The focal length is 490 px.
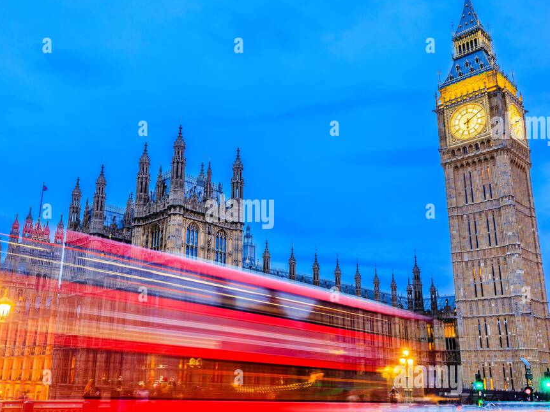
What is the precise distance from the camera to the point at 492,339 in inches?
2475

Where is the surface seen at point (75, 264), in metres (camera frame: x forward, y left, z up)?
(13.61, 5.78, -1.71)

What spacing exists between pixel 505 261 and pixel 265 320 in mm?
60430

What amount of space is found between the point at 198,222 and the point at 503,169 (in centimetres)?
4264

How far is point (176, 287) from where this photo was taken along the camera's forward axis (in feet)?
38.6

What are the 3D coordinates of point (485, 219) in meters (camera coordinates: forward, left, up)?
(68.09, -28.34, -1.95)

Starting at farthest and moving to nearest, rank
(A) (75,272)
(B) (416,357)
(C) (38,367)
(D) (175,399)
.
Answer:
(B) (416,357)
(C) (38,367)
(A) (75,272)
(D) (175,399)

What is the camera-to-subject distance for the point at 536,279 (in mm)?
67540

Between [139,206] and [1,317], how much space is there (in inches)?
1453

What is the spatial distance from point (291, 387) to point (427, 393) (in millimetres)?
62009

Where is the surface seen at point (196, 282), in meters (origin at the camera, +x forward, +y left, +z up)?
(11.99, 1.98, -1.94)

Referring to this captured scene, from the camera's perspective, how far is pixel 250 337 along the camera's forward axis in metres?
12.2

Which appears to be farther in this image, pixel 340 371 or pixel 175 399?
pixel 340 371

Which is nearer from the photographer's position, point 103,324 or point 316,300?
point 103,324

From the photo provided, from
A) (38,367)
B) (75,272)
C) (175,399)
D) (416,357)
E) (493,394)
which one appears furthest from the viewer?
(416,357)

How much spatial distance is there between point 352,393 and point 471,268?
57692 mm

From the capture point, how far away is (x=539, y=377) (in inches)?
2350

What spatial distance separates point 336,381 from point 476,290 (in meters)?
57.7

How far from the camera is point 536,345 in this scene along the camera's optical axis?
199ft

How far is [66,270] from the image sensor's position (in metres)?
14.8

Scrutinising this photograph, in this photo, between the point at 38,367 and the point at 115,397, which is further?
the point at 38,367

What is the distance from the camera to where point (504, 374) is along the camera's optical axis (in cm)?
6048

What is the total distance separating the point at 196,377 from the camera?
11.2m
